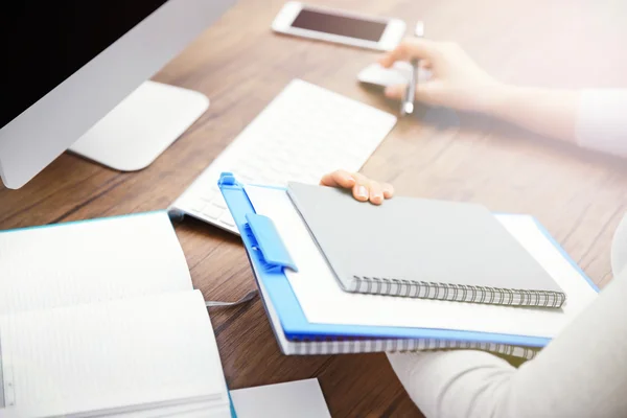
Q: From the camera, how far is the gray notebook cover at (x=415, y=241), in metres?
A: 1.038
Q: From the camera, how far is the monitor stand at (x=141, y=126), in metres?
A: 1.295
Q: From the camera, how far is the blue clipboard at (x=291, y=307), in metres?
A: 0.918
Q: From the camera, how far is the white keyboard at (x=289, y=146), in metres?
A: 1.272
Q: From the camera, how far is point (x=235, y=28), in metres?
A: 1.534
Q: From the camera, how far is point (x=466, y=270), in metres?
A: 1.016
